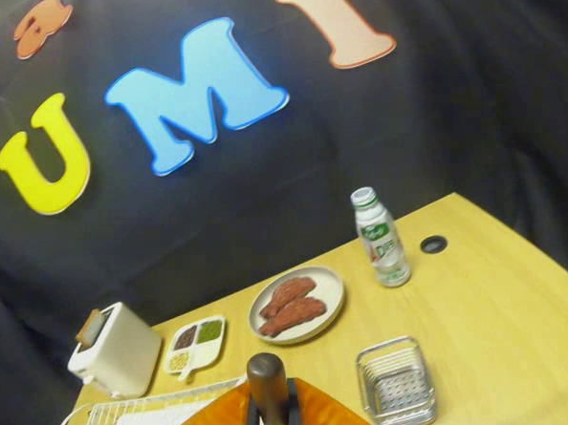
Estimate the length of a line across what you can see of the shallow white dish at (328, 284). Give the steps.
True size ≈ 19.9 cm
Edge pixels: (251, 329), (342, 283)
Size in pixels = √((342 − 251)² + (329 − 283)²) = 102 px
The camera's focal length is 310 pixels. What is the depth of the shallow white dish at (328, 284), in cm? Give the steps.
Depth = focal length × true size / size in pixels = 310 × 19.9 / 102 = 60.5 cm
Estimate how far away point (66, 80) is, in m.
0.477
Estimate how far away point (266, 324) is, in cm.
56.5
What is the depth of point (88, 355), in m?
0.507
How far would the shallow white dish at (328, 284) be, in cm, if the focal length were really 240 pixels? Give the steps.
Depth = focal length × true size / size in pixels = 240 × 19.9 / 102 = 46.8 cm
